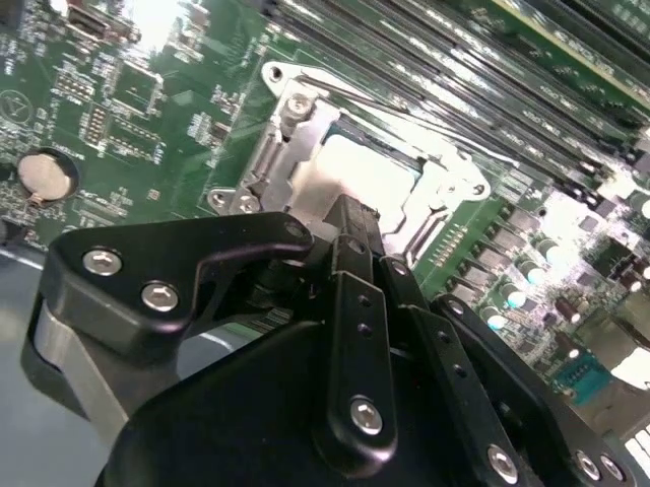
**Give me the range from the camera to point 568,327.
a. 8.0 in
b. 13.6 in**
a. 8.0 in

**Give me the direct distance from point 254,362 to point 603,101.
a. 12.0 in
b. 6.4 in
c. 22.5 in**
b. 6.4 in

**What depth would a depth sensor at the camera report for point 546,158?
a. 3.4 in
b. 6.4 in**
b. 6.4 in

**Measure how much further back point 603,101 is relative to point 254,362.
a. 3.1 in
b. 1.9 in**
a. 3.1 in

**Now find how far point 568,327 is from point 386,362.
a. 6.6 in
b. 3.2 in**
a. 6.6 in

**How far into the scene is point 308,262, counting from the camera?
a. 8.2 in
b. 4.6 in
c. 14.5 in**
b. 4.6 in

